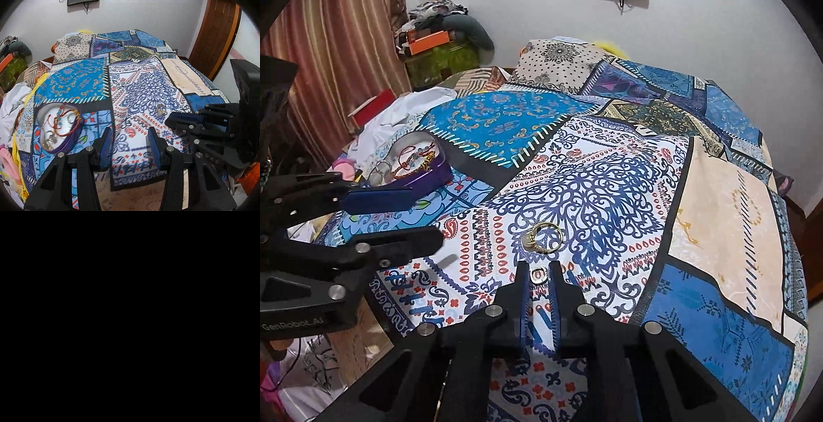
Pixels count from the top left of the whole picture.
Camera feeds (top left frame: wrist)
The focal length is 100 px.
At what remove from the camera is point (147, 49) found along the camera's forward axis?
0.462 meters

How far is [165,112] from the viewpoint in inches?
6.45

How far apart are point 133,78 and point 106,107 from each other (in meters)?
0.104

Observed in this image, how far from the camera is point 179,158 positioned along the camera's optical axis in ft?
0.210

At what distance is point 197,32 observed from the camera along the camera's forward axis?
4.158 ft

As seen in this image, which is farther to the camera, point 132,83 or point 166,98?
point 132,83

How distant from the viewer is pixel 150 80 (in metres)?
0.209

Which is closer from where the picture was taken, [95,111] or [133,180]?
[133,180]

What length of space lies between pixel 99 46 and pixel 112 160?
23.21 inches

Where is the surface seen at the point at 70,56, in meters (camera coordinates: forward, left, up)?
(0.405, 0.312, 0.247)

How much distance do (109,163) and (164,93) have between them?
0.525 feet

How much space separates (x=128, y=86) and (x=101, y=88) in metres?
0.066

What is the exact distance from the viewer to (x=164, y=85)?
8.06 inches

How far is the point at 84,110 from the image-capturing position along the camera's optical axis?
0.198 meters

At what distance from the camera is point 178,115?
14.6 centimetres

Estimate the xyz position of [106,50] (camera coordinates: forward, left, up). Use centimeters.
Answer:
(52.4, 14.4, 32.8)

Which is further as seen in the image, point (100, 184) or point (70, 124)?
point (70, 124)
